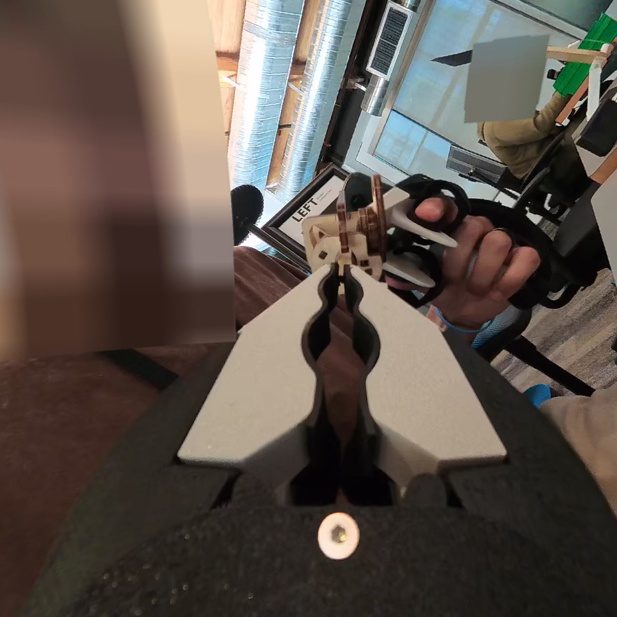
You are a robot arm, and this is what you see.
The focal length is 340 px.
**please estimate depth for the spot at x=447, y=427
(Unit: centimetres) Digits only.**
6.7

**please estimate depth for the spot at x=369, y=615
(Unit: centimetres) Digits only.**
4.2

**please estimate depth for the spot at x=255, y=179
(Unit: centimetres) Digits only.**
347.8

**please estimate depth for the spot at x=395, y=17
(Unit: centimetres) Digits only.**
365.7

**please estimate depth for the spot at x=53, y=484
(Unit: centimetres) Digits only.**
22.8

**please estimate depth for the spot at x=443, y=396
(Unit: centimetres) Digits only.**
7.3

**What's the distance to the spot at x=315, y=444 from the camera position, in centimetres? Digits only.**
7.8

